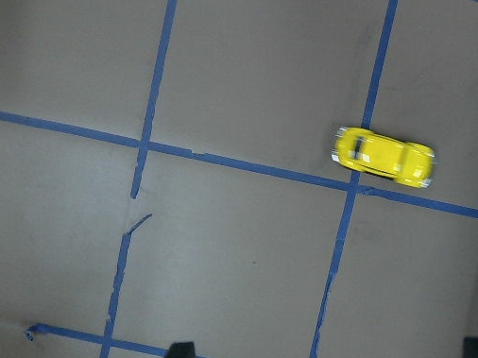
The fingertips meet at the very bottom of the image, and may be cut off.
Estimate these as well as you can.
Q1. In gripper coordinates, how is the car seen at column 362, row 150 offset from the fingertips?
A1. right 63mm, up 72mm, forward 339mm

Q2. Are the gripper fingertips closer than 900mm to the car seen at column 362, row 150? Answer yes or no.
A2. yes

